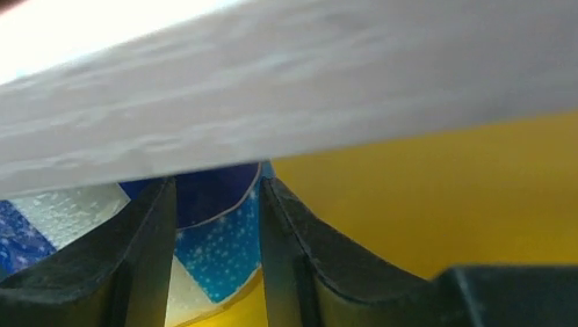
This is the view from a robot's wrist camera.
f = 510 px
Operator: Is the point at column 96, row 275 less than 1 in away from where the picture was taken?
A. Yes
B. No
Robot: B. No
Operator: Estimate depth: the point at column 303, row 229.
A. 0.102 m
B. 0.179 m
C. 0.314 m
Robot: A. 0.102 m
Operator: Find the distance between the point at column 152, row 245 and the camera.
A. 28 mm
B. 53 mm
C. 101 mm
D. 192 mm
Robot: C. 101 mm
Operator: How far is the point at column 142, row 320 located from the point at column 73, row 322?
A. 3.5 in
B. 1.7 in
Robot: B. 1.7 in
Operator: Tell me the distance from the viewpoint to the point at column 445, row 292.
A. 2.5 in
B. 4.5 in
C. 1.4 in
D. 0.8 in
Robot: C. 1.4 in
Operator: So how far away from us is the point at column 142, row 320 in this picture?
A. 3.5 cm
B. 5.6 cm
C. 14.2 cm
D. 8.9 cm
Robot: D. 8.9 cm
